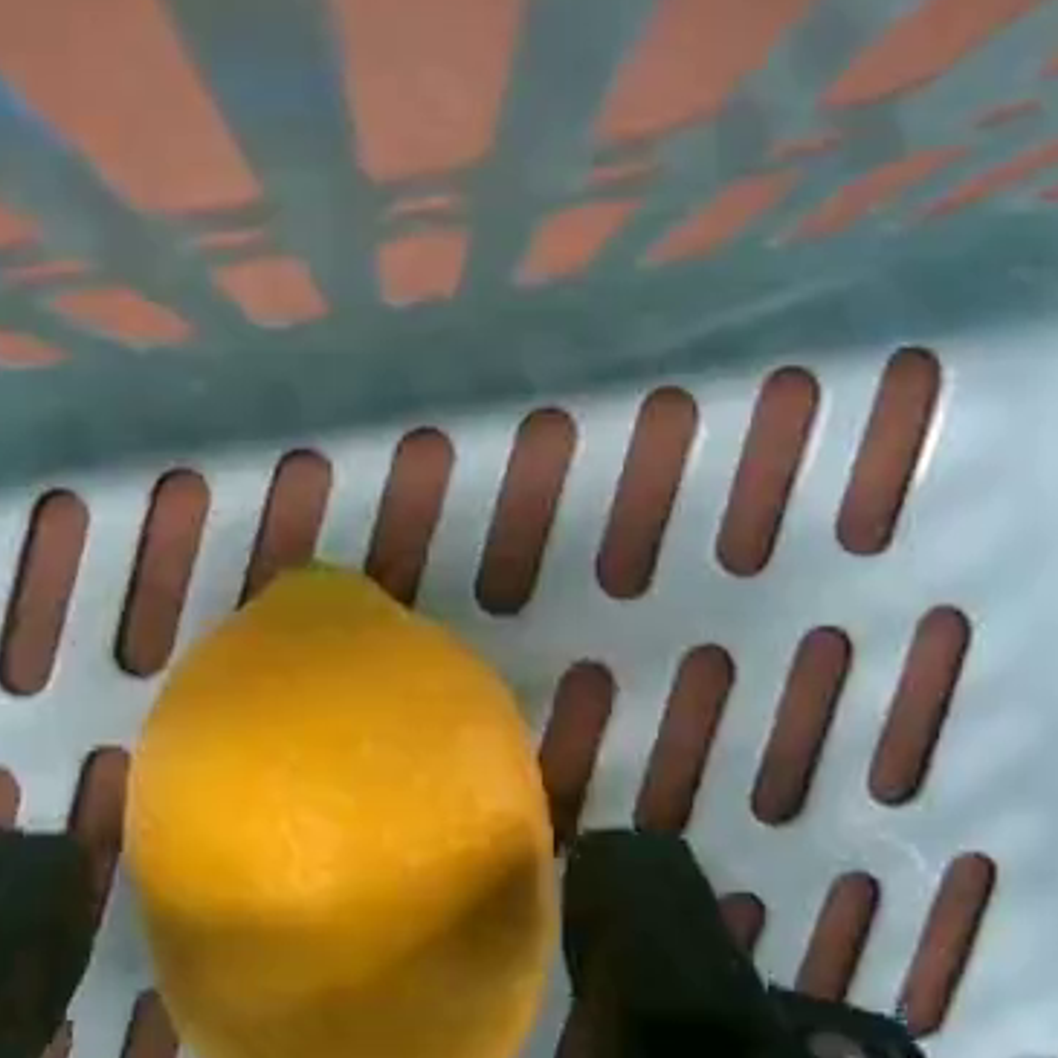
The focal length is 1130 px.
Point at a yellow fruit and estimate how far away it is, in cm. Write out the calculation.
Position in the image: (343, 850)
Endpoints: (140, 912), (549, 814)
Size in pixels = sqrt((549 - 140)^2 + (912 - 814)^2) = 421 px
Real size: about 6.0 cm
Depth = focal length * real size / size in pixels = 1130 * 6.0 / 421 = 16.1 cm
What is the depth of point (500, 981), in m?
0.155
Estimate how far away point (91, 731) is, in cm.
20.3
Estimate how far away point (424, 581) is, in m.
0.200
